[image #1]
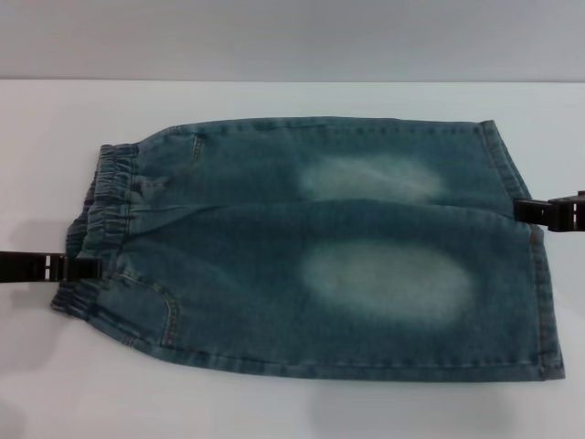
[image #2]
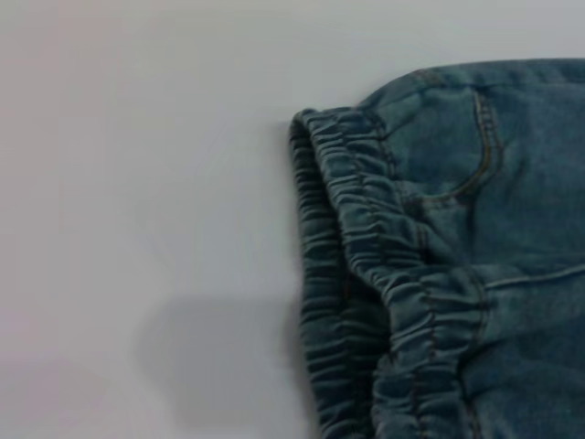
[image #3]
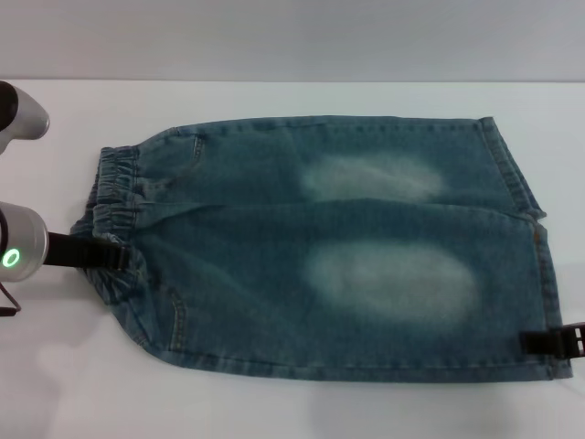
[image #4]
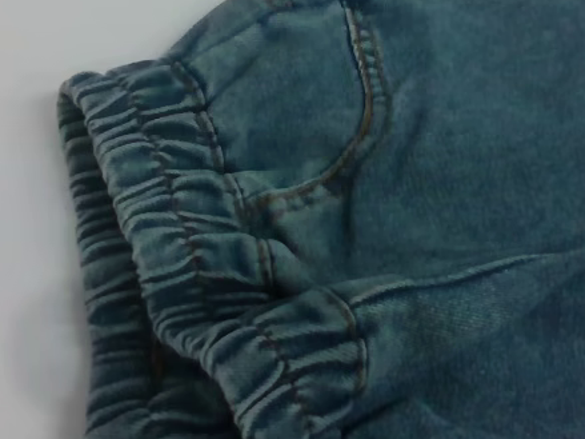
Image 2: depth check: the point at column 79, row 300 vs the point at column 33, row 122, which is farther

the point at column 33, row 122

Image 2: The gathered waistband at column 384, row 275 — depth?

10.0 in

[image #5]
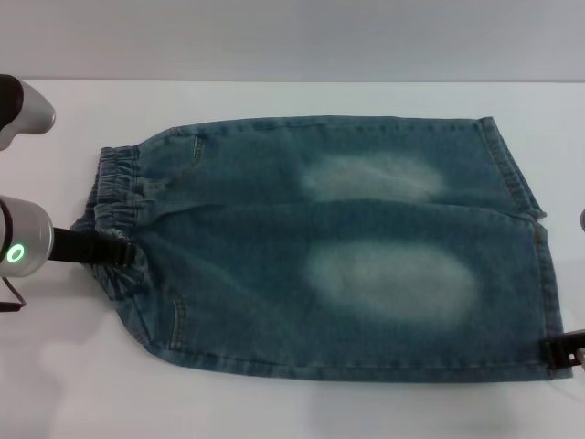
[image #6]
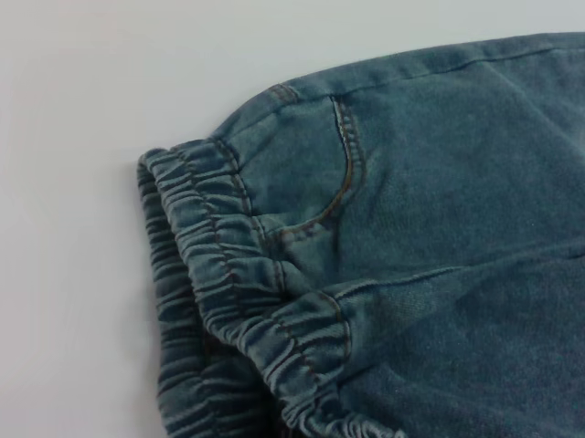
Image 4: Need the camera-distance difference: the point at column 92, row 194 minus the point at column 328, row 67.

-1.8 in

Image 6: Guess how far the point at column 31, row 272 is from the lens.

10.3 in

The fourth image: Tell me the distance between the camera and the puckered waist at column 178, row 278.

9.7 in

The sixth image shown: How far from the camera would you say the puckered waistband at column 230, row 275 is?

10.0 in

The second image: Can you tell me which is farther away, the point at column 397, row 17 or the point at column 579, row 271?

the point at column 397, row 17

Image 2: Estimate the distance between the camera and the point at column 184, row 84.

12.8 in

